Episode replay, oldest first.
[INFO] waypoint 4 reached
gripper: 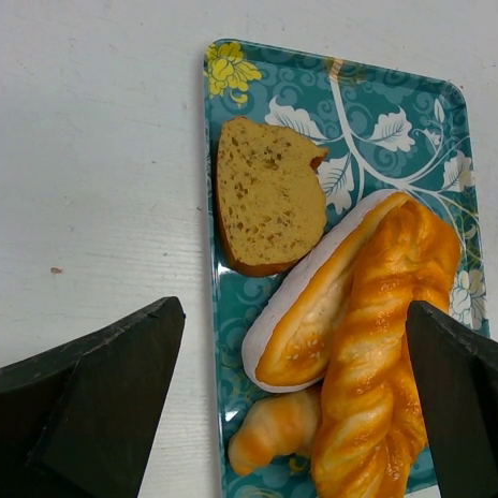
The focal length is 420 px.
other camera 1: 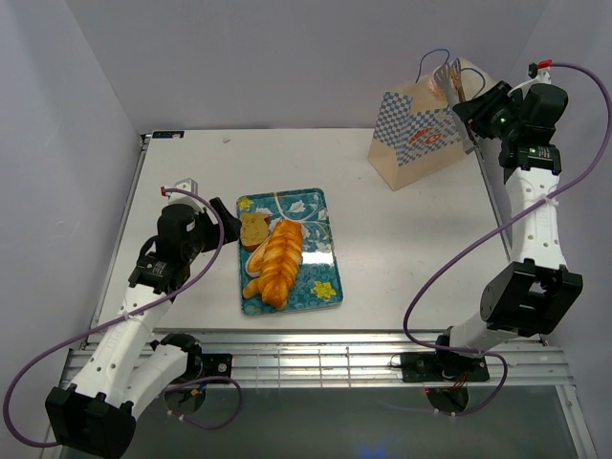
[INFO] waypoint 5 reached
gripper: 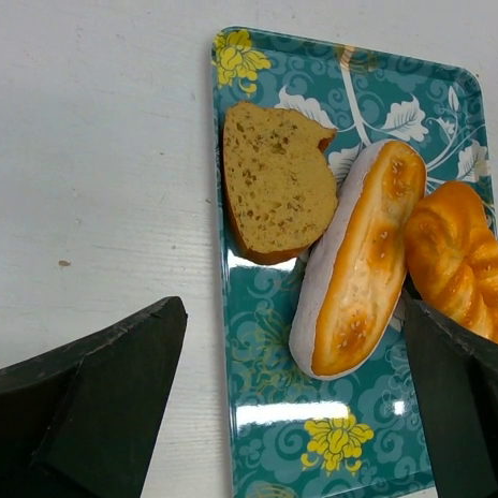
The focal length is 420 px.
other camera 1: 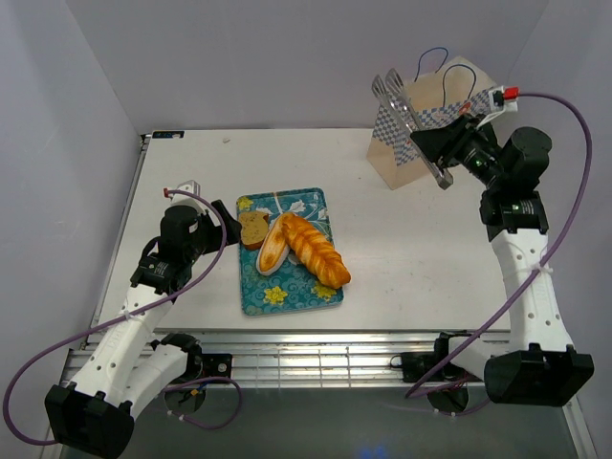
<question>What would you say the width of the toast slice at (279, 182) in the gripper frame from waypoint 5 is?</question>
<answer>8.5 cm</answer>
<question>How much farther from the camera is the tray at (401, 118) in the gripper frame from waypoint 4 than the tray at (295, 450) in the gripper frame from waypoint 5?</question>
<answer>8.7 cm</answer>
